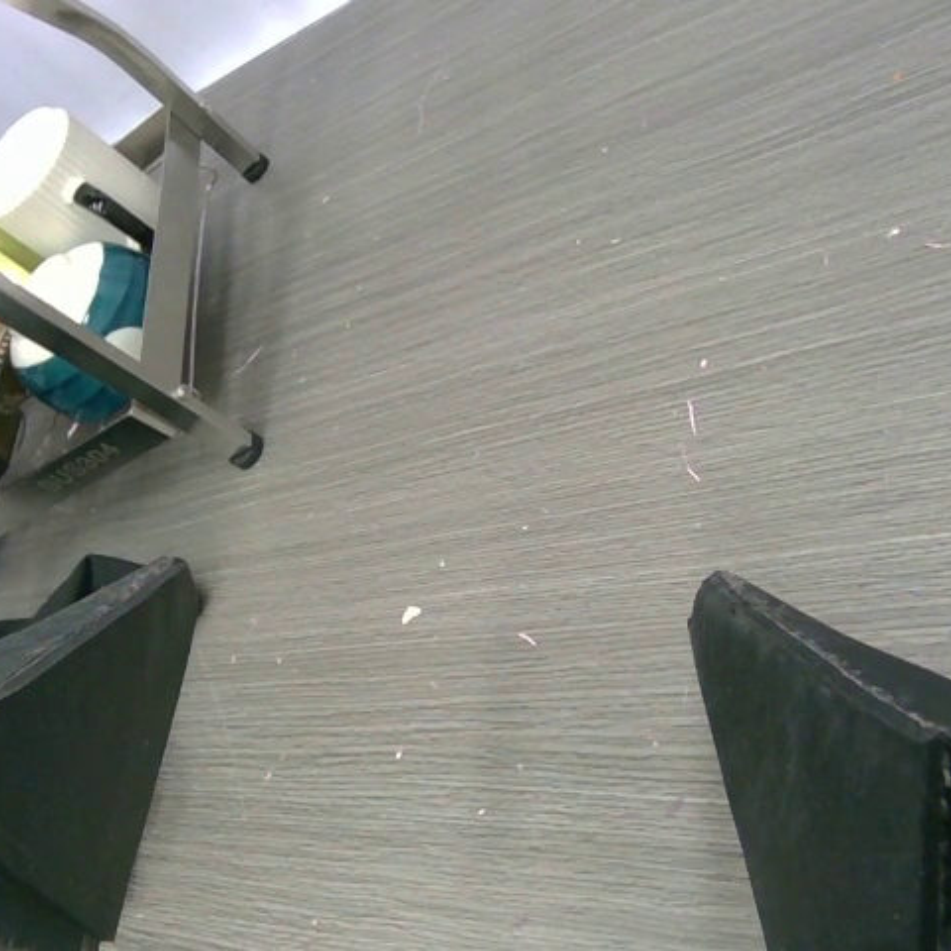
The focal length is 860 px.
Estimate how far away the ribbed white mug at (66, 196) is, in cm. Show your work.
Real span ≈ 8.2 cm
Opposite edges: (29, 247), (106, 144)
Span in the image = √((106 − 29)² + (247 − 144)²) = 129 px
Depth = focal length × real span ÷ span in the image = 860 × 8.2 ÷ 129 = 54.7 cm
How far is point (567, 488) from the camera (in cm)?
37.5
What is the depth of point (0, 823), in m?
0.088
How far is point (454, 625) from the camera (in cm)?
38.0
